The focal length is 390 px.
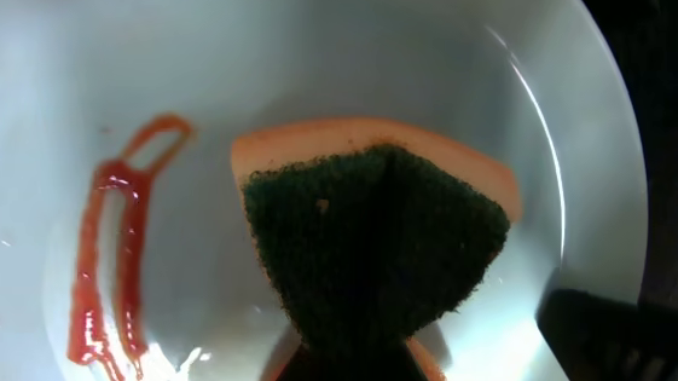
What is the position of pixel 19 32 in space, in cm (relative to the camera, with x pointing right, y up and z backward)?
(-6.3, 3.1, -7.9)

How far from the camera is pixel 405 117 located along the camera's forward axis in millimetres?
101

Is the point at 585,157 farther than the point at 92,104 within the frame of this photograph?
Yes

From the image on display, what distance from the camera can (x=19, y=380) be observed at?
0.092 metres

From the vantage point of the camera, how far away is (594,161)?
100 millimetres

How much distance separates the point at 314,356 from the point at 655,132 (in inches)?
5.12

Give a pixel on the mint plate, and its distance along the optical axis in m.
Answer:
(323,50), 0.092 m

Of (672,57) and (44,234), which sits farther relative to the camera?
(672,57)

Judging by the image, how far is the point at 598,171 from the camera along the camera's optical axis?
0.101 m

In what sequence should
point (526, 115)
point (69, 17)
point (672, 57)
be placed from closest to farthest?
point (69, 17) → point (526, 115) → point (672, 57)

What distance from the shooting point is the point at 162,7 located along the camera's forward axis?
8.1cm

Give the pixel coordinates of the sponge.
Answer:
(372, 238)

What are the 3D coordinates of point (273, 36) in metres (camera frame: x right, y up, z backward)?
(-0.014, 0.034, -0.088)

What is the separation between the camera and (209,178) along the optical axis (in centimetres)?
9.2

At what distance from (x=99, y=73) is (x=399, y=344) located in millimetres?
80

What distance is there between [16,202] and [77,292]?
0.91 inches

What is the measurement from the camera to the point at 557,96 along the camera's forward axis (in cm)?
9.6

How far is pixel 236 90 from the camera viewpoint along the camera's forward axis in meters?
0.089

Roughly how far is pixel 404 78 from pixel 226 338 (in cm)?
7.9
